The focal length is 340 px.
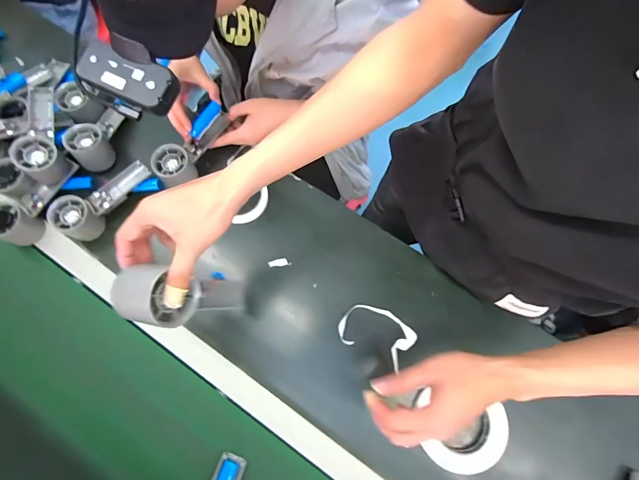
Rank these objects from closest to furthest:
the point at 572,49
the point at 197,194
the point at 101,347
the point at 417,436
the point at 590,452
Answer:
1. the point at 572,49
2. the point at 197,194
3. the point at 417,436
4. the point at 590,452
5. the point at 101,347

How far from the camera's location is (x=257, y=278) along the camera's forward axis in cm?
54.6

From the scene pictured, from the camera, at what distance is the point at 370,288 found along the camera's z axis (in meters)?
0.54

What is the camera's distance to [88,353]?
598 mm

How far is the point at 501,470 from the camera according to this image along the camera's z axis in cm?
48.6

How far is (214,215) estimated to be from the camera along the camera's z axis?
0.30 meters

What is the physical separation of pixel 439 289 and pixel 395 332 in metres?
0.10

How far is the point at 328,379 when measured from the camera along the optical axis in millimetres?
513

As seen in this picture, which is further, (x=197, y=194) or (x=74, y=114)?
(x=74, y=114)

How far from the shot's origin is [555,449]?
0.50 m

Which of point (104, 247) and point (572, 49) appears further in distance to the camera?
point (104, 247)

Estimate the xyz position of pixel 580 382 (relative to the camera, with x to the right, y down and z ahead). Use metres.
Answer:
(0.236, 0.129, 0.312)

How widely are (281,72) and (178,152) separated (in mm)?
208

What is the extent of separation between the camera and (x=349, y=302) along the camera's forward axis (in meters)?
0.54

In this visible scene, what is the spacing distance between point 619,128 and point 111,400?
28.03 inches

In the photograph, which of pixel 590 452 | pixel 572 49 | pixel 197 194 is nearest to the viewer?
pixel 572 49

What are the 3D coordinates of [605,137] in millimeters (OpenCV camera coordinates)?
(183, -66, 221)

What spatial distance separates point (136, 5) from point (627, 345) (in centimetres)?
53.7

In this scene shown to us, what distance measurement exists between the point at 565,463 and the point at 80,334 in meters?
0.79

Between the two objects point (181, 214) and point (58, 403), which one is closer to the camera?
point (181, 214)

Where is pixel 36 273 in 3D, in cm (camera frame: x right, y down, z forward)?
(-50.5, 5.9, 61.4)

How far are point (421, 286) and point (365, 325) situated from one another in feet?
0.36

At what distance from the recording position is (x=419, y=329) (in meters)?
0.51
